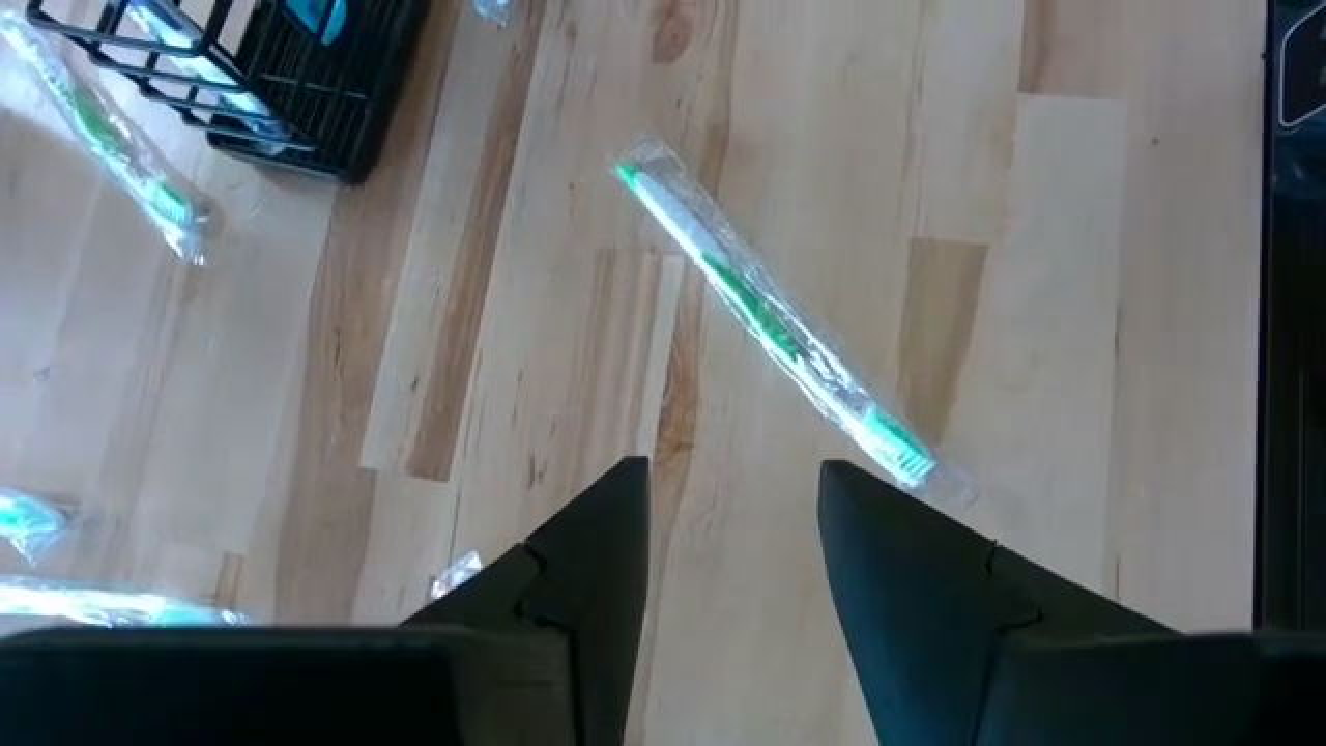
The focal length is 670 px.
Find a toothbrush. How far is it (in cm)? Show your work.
Position in the image: (684, 208)
Edge pixels: (632, 151), (921, 485)
Span in pixels = sqrt((921 - 632)^2 + (485 - 151)^2) = 442 px
Physical span: about 18.8 cm
Depth = focal length * physical span / span in pixels = 670 * 18.8 / 442 = 28.5 cm
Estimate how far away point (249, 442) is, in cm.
30.8
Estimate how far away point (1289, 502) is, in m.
0.244
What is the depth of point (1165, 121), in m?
0.275
